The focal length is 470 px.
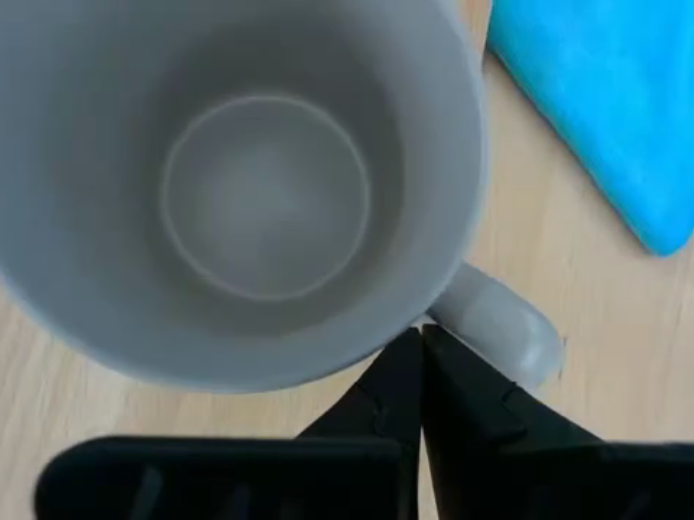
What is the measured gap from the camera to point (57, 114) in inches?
4.11

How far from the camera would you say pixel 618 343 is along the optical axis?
9.55 inches

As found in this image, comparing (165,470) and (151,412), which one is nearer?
(165,470)

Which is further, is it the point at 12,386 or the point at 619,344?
the point at 619,344

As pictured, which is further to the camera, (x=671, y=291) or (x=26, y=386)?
(x=671, y=291)

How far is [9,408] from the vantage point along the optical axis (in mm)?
173

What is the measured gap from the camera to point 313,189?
15.4 cm

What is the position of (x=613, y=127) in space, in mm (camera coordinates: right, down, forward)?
(136, -68, 230)

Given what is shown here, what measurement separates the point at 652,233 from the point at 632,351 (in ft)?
0.213

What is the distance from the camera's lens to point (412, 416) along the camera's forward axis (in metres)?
0.063

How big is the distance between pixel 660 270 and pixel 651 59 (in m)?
0.113

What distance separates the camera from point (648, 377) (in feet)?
0.800

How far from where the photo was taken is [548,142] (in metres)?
0.243

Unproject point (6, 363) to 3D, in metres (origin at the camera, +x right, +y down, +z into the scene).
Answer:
(-0.122, 0.037, 0.174)

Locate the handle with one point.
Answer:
(498, 321)

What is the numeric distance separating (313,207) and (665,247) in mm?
197

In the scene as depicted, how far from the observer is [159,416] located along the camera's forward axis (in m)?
0.177

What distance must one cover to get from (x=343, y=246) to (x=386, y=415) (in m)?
0.094
